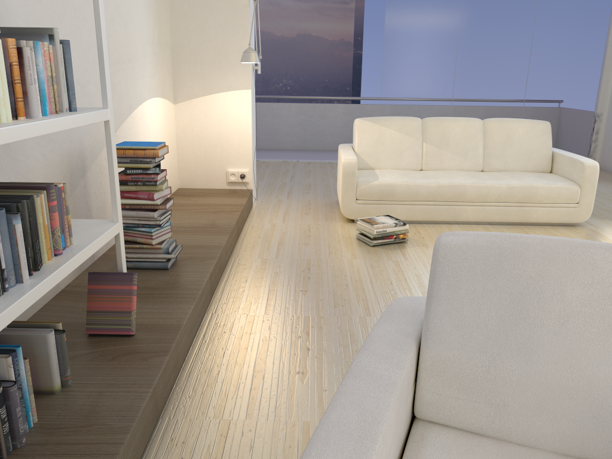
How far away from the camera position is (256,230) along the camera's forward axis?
14.2 feet

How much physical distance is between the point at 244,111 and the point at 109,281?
9.70 ft

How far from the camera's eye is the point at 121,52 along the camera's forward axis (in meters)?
3.49

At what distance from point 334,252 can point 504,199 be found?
168 cm

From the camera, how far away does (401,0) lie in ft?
23.0

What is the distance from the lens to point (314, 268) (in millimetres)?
3506

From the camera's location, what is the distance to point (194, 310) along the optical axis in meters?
2.55

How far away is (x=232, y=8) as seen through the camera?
4627mm

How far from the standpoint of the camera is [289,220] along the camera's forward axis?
463 cm

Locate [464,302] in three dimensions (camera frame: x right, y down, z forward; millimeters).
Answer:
(395, 181, 1319)

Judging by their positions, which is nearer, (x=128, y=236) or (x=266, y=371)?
(x=266, y=371)

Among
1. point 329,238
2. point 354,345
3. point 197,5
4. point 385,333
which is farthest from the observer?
point 197,5

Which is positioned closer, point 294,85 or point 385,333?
point 385,333

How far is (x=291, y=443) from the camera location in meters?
1.85

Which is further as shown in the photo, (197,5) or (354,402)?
(197,5)

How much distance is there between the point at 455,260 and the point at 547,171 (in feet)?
13.7

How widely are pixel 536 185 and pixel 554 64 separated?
3610mm

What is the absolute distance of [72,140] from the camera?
2794mm

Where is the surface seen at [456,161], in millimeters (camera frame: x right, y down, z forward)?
(1408, -641, 4964)

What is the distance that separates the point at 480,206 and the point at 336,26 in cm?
1013

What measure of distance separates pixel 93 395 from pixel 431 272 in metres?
1.24

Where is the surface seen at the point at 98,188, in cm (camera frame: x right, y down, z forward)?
(-123, -24, 315)

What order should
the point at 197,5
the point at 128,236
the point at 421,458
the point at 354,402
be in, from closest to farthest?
1. the point at 354,402
2. the point at 421,458
3. the point at 128,236
4. the point at 197,5
